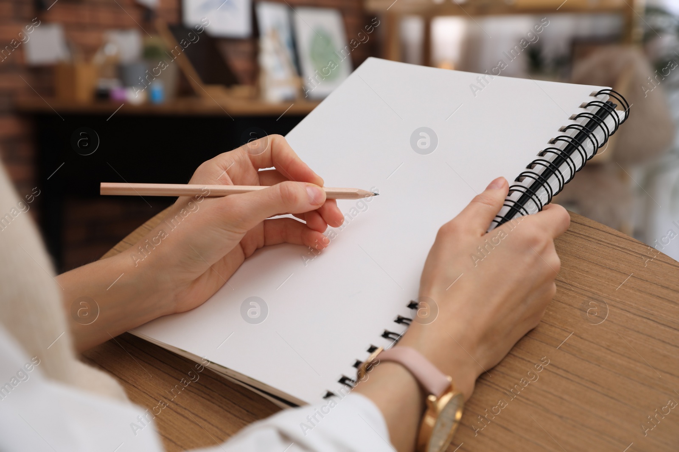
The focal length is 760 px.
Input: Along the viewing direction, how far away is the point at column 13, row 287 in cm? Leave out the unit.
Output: 33.2
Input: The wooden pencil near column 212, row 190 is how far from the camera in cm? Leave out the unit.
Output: 47.4
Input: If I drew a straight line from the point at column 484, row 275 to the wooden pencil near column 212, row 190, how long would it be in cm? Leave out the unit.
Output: 17.5
